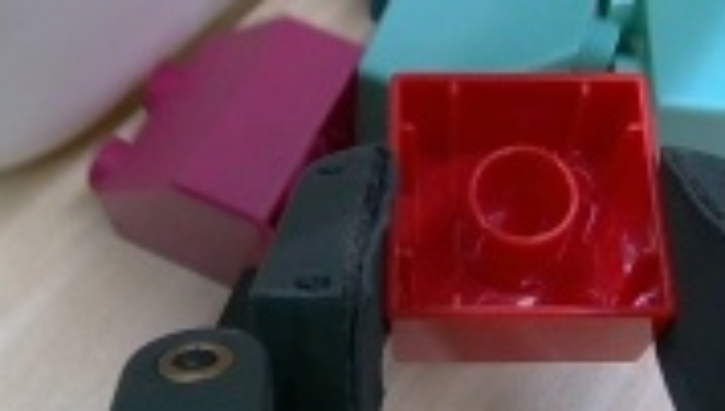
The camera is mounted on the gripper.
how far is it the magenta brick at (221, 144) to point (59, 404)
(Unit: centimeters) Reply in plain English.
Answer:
The straight-line distance between the magenta brick at (221, 144) and point (59, 404) is 4.8 cm.
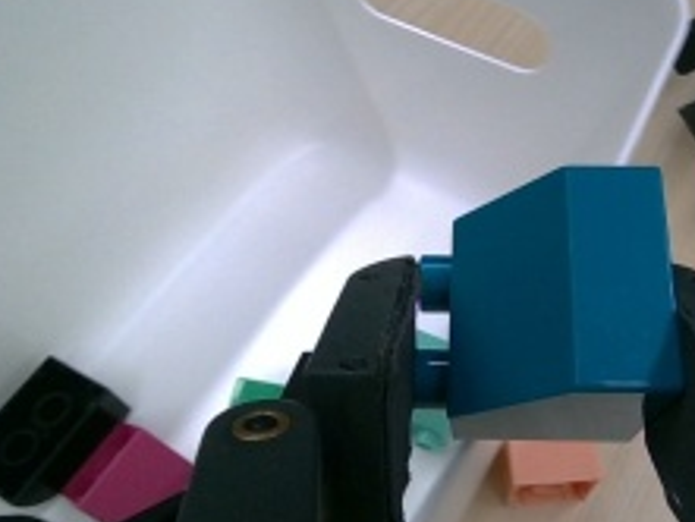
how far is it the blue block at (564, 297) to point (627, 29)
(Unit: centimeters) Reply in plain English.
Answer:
The straight-line distance between the blue block at (564, 297) and point (627, 29) is 16.0 cm.
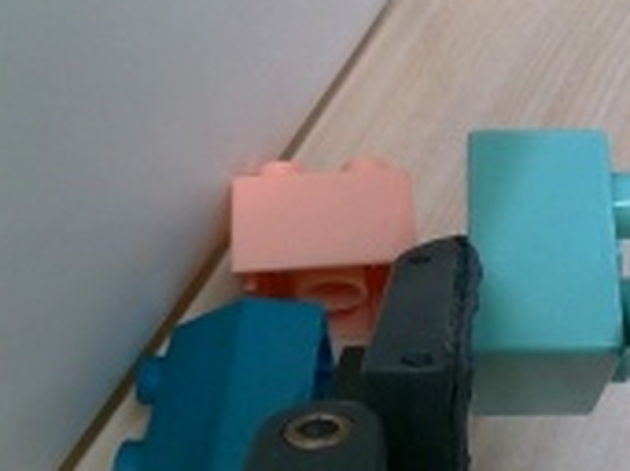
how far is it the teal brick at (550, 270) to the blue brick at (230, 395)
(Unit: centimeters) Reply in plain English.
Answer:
The straight-line distance between the teal brick at (550, 270) and the blue brick at (230, 395) is 5.6 cm.
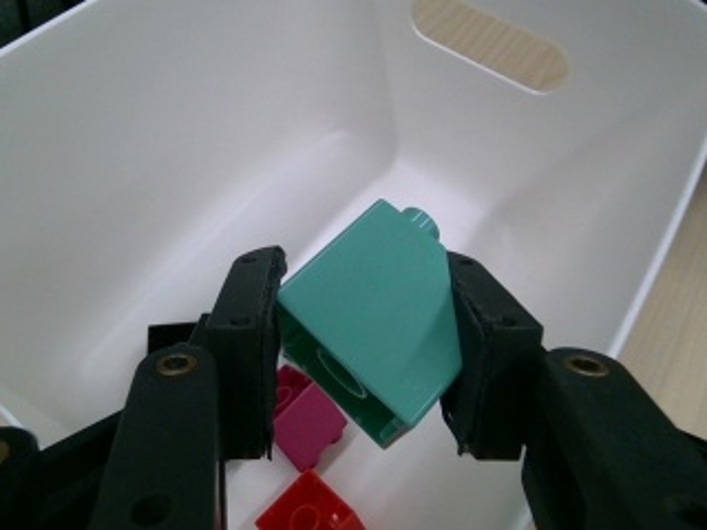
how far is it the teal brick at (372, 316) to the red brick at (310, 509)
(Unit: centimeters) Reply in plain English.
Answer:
The straight-line distance between the teal brick at (372, 316) and the red brick at (310, 509) is 14.1 cm.
